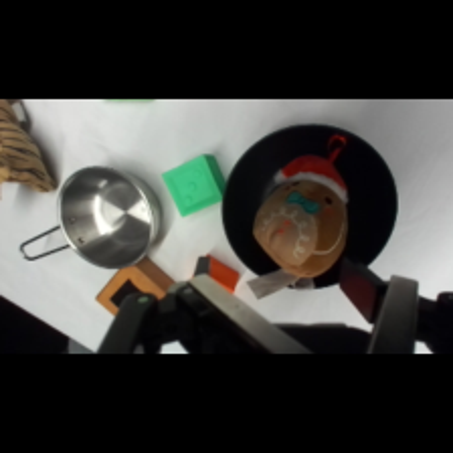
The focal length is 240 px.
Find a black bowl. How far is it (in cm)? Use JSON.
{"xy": [379, 197], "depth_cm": 25.7}
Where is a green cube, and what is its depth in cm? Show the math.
Pixel: (195, 185)
Opposite edges: (185, 162), (207, 205)
Size in pixels = √((207 − 185)² + (205 − 162)²) = 48 px
Real size ≈ 5.4 cm
Distance = focal length × real size ÷ size in pixels = 240 × 5.4 ÷ 48 = 27.0 cm
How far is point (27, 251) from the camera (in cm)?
40.3
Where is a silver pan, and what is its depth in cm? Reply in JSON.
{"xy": [108, 217], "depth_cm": 35.9}
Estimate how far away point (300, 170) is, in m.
0.271
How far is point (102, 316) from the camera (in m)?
0.411
